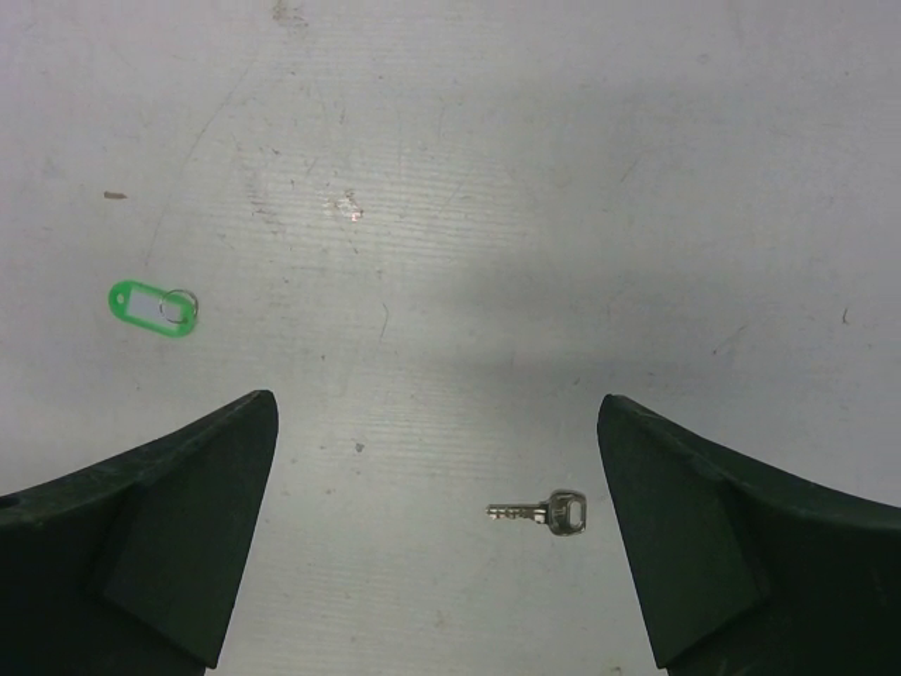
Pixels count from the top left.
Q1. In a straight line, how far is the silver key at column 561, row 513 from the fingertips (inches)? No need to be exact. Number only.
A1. 7

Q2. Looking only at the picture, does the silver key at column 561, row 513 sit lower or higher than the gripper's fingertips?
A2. lower

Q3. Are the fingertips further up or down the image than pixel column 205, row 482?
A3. up

